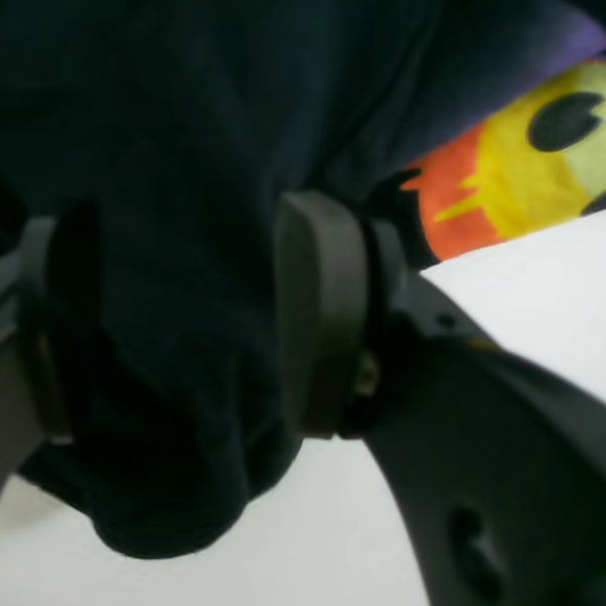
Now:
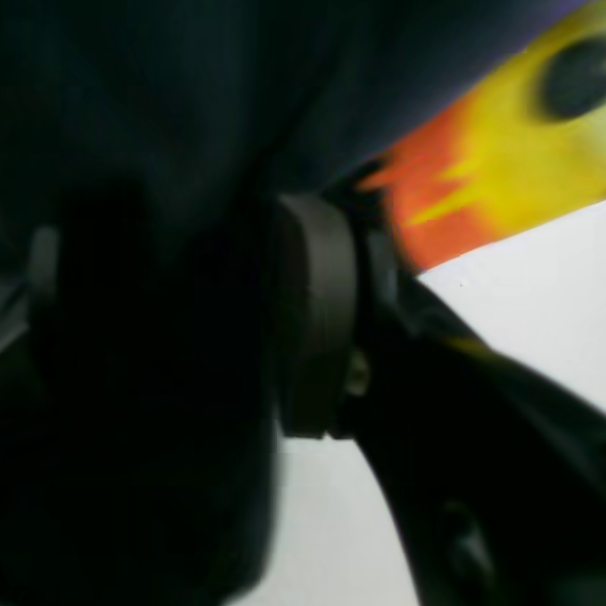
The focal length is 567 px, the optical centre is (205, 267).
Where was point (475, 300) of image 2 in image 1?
[473, 298]
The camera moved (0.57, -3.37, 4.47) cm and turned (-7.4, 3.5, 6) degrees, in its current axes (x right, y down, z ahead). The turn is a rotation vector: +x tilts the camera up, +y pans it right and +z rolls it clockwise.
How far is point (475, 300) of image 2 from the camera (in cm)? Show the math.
In image 1: (473, 298)
Lens distortion: small
Without the rotation = (473, 298) rotated by (7.4, -3.5, -6) degrees = (431, 199)
Shift in y = 199 - 300 = -101 px
Pixels from centre = 199 - 267 = -68 px
Depth = (focal length * move down - pixels from centre * move ahead) / shift = (567 * (-3.37) - (-68) * 4.47) / (-101) = (-1910.79 - (-303.96)) / (-101) = -1606.83 / (-101) = 15.9 cm
